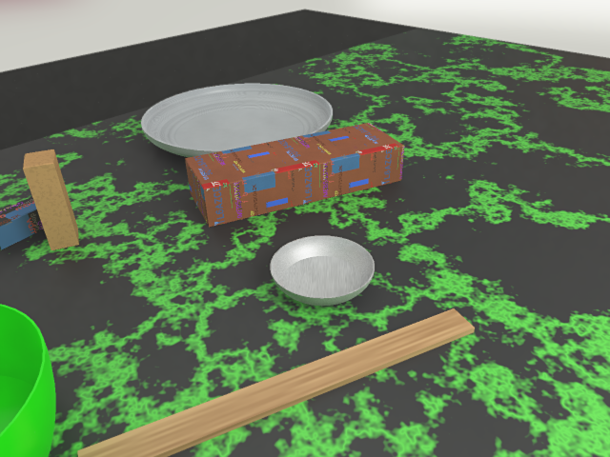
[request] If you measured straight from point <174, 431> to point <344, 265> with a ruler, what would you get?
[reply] 18.7 cm
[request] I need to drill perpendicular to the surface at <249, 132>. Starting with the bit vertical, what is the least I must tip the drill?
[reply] 0°
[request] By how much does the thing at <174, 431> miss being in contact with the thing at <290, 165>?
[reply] 19.2 cm
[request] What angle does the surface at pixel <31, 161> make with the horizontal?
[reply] 1°
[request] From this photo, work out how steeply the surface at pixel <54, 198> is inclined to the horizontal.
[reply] 90°
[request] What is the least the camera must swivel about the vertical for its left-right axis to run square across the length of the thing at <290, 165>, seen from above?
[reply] 66°
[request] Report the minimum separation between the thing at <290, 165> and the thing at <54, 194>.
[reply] 11.1 cm
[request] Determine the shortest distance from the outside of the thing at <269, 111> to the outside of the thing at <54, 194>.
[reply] 14.2 cm
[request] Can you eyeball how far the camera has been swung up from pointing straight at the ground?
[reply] 57°
